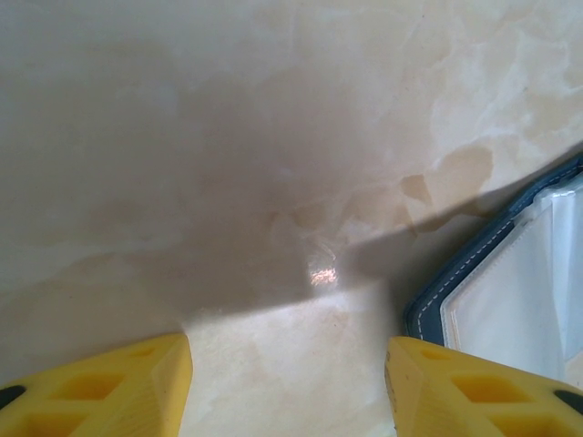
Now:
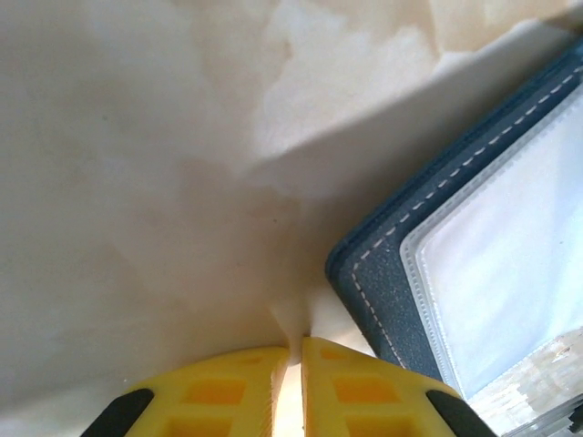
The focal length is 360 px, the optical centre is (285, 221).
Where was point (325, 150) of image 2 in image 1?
[362, 285]
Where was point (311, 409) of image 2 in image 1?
on the gripper
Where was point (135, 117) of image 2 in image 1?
[279, 274]
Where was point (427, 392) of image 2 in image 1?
on the gripper
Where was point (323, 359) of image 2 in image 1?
on the gripper
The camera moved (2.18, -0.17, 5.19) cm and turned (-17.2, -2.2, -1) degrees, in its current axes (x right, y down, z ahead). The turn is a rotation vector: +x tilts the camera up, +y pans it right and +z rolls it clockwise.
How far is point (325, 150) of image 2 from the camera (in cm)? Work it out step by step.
Same point in image 1: (362, 285)
Lens distortion: small
Without the rotation = (362, 285) rotated by (17.2, 2.2, 1) degrees = (376, 178)
Disparity in x = 376 - 325 = 51 px
Pixels from centre = 376 - 285 = 91 px
Depth = (focal length · move right - pixels from centre · move ahead) / disparity = (360 · 2.18 - 91 · 5.19) / 51 = (784.8 - 472.29) / 51 = 312.51 / 51 = 6.1 cm
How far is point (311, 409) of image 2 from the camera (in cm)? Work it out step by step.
Same point in image 1: it moves with the camera, so can't triangulate
Estimated depth ≈ 6.0 cm
